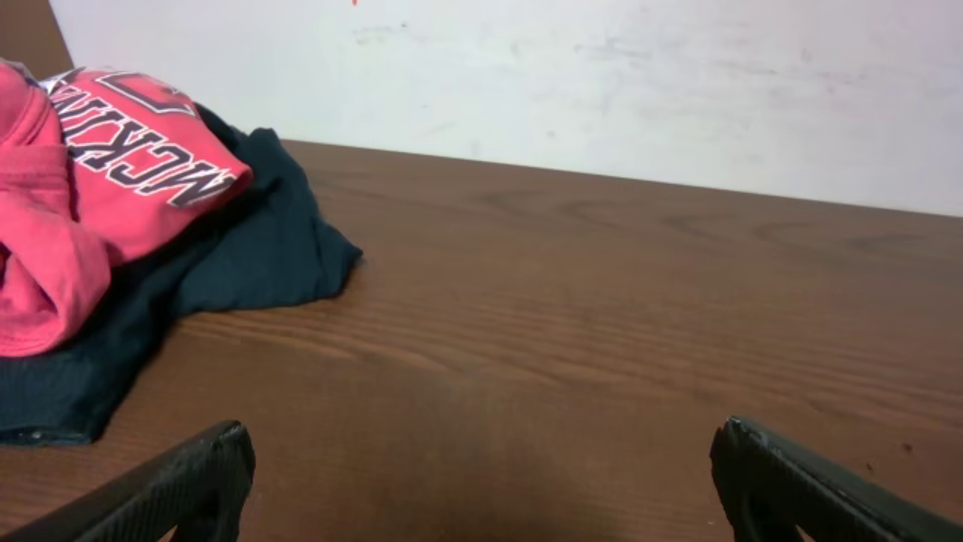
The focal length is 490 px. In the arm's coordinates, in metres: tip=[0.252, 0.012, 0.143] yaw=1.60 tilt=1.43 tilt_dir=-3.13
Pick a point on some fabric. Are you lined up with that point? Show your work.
Fabric: at (54, 270)
Spot straight below the gripper: below the image
Gap right in the image ~ -0.215 m
Gap up in the image ~ 0.147 m
Image right, in the arm's axes = (cos(yaw), sin(yaw)) = (cos(1.60), sin(1.60)) = (-0.029, 1.000)
Image up, in the arm's axes = (-sin(yaw), cos(yaw)) = (-1.000, -0.029)
Move = gap right * image right + gap up * image up = -0.215 * (-0.029, 1.000) + 0.147 * (-1.000, -0.029) = (-0.141, -0.219) m
New position = tip + move = (0.252, 0.012) + (-0.141, -0.219) = (0.111, -0.207) m
Length of the move = sqrt((-0.141)**2 + (-0.219)**2) = 0.260 m
Lined up (within 0.02 m)? 0.260 >= 0.02, so no
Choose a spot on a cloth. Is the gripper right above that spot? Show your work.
Cloth: at (259, 255)
Spot straight below the gripper: below the image
Gap right in the image ~ -0.150 m
Gap up in the image ~ 0.238 m
Image right, in the arm's axes = (cos(yaw), sin(yaw)) = (cos(1.60), sin(1.60)) = (-0.029, 1.000)
Image up, in the arm's axes = (-sin(yaw), cos(yaw)) = (-1.000, -0.029)
Move = gap right * image right + gap up * image up = -0.150 * (-0.029, 1.000) + 0.238 * (-1.000, -0.029) = (-0.234, -0.157) m
New position = tip + move = (0.252, 0.012) + (-0.234, -0.157) = (0.018, -0.145) m
Length of the move = sqrt((-0.234)**2 + (-0.157)**2) = 0.282 m
Lined up (within 0.02 m)? 0.282 >= 0.02, so no
